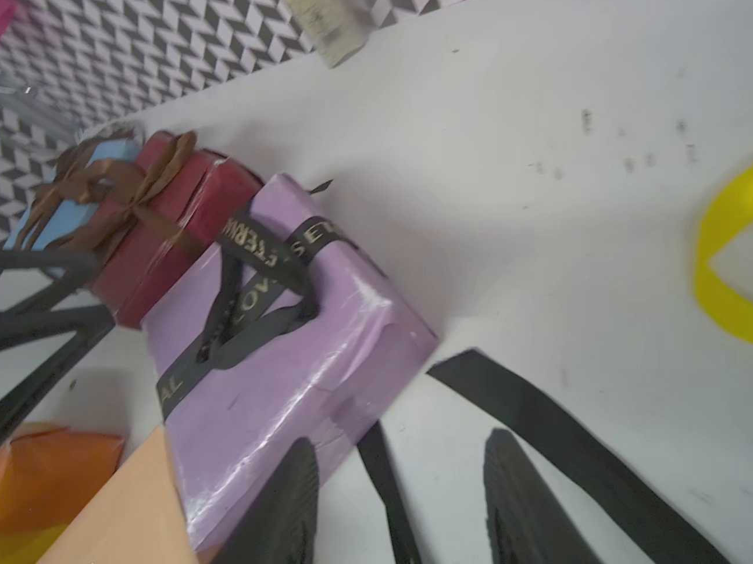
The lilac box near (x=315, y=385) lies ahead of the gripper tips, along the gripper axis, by sixty-eight millimetres.
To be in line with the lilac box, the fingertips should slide twenty-nine millimetres left.
